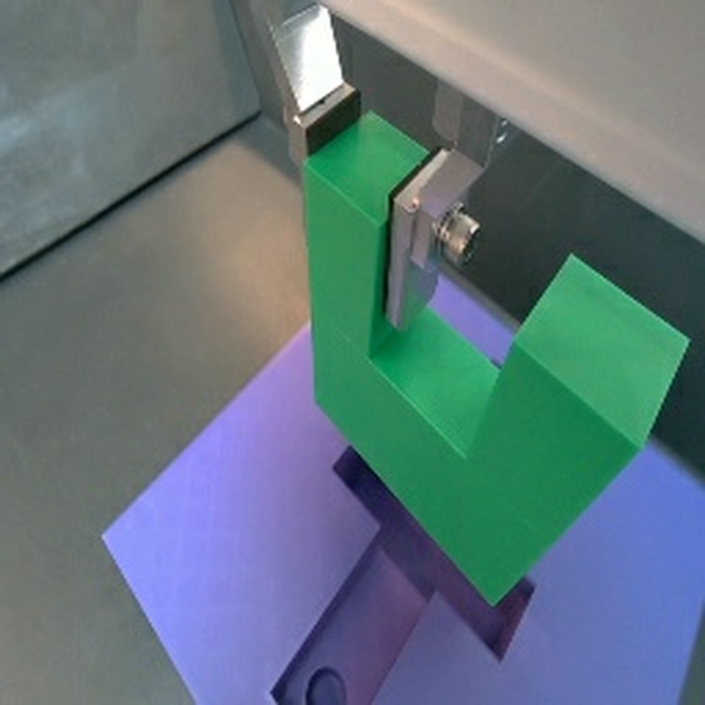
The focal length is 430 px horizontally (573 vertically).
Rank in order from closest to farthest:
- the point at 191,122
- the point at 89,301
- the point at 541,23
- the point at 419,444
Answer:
the point at 541,23 → the point at 419,444 → the point at 89,301 → the point at 191,122

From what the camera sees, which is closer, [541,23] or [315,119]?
[541,23]

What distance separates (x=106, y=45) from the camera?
394mm

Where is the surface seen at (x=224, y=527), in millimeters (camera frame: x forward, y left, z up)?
(213, 60, -65)

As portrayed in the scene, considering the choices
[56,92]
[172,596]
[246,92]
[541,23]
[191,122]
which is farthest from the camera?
[246,92]

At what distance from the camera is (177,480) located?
8.79 inches

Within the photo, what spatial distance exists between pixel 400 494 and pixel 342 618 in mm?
69

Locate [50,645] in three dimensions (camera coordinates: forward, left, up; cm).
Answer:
(23.4, 16.1, -12.1)

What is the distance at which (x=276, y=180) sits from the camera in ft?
1.397

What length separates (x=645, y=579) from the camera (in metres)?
0.209

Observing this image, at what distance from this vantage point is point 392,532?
25.5 cm

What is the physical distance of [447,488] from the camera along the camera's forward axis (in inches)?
5.98

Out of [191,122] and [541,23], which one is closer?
[541,23]

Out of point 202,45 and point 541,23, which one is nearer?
point 541,23

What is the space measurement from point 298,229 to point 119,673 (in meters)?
0.281

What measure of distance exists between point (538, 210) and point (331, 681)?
27.3 cm

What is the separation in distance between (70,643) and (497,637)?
23.2 cm

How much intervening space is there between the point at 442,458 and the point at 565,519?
1.65 inches

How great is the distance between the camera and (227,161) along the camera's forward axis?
43.8cm

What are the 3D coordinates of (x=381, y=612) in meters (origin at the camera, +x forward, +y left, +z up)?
(0.218, -0.019, -0.100)

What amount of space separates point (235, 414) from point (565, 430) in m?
0.183

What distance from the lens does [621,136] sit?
6.3 centimetres

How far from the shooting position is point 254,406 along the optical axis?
9.67 inches
